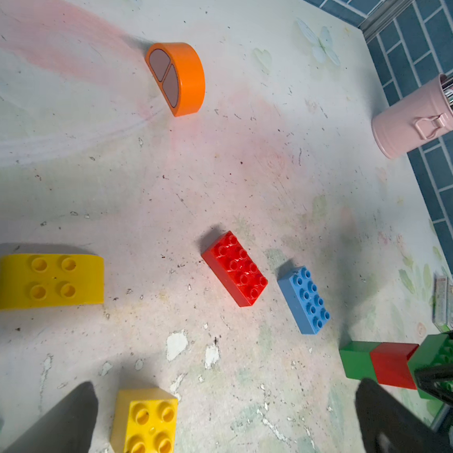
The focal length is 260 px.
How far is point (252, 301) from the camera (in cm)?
24.9
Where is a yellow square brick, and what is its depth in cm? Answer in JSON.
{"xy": [39, 280], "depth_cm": 16.7}
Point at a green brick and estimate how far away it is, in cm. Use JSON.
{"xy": [356, 352], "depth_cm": 30.8}
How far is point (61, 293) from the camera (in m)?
0.17
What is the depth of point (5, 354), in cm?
16.5
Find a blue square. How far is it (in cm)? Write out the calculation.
Location: (298, 288)
Opposite edges: (290, 308), (318, 295)
Size in pixels = √((318 - 290)² + (308 - 295)²) = 31 px
Actual size ≈ 3.6 cm
Distance = focal length × actual size / size in pixels = 260 × 3.6 / 31 = 30.2 cm
